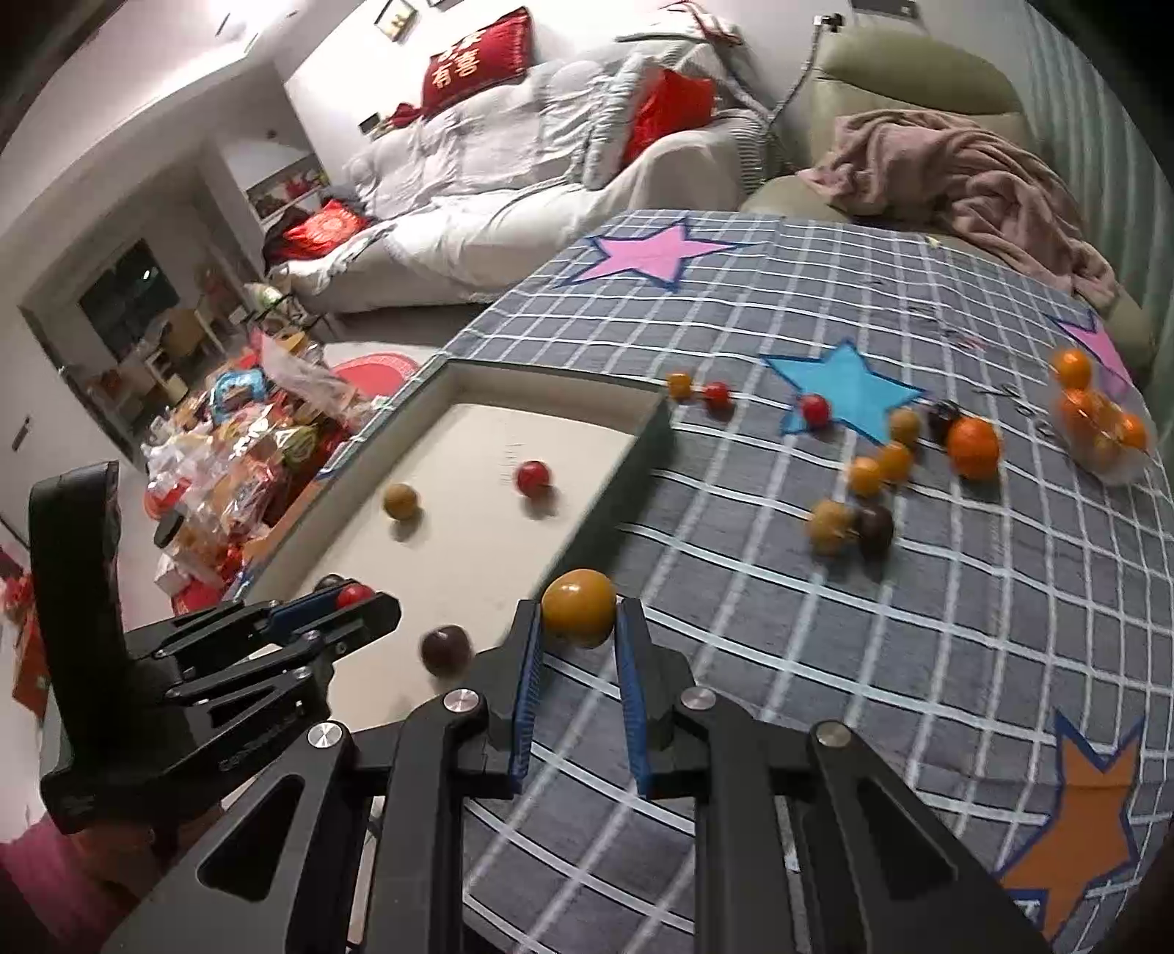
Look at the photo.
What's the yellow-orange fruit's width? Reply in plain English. Approximately 2.0 cm.
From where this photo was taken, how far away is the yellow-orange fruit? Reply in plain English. It's 11.4 cm away.
